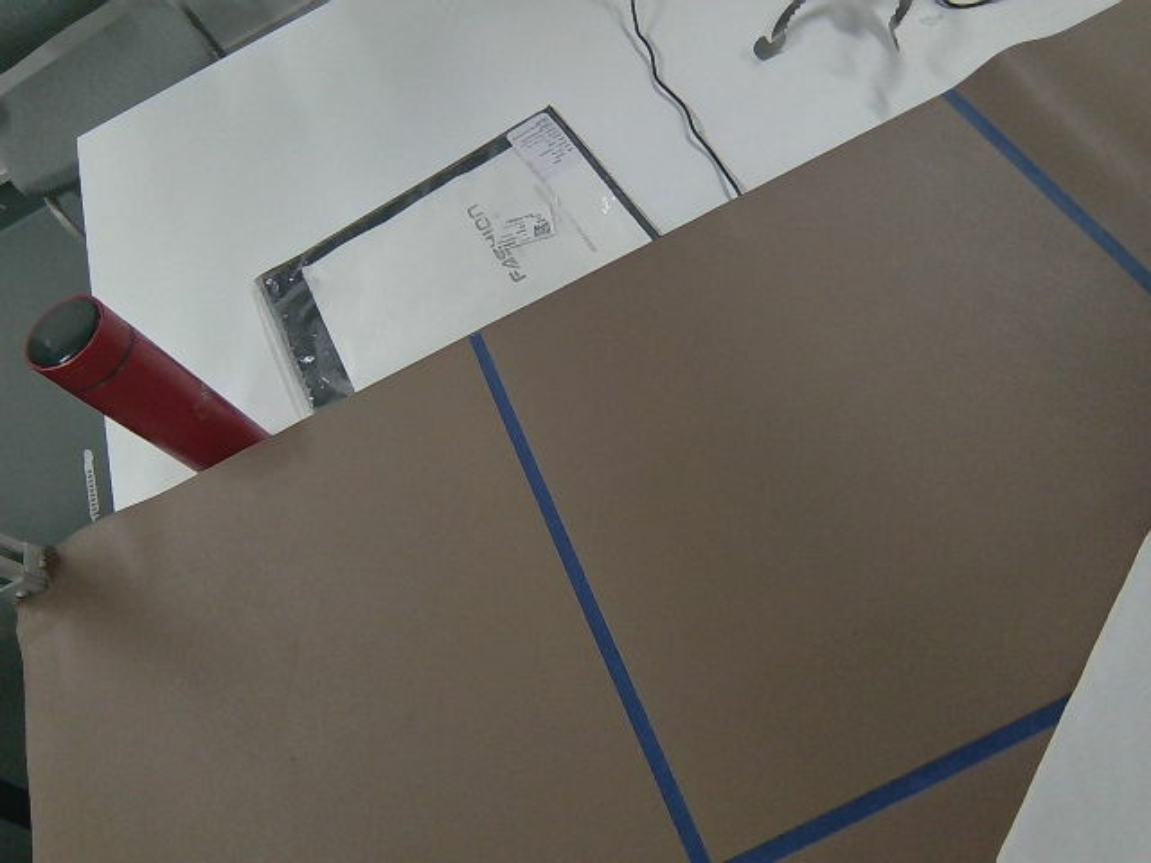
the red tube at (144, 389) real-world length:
0.164 m
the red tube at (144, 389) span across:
0.059 m
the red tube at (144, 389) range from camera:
0.597 m
